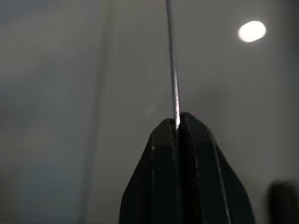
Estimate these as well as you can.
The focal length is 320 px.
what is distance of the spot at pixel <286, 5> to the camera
About 819 millimetres.
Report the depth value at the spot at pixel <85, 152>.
About 692 millimetres.
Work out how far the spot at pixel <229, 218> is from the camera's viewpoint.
About 70 millimetres.
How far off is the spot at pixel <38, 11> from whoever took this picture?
About 806 millimetres.
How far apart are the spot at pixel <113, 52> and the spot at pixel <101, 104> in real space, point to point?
About 134 millimetres.
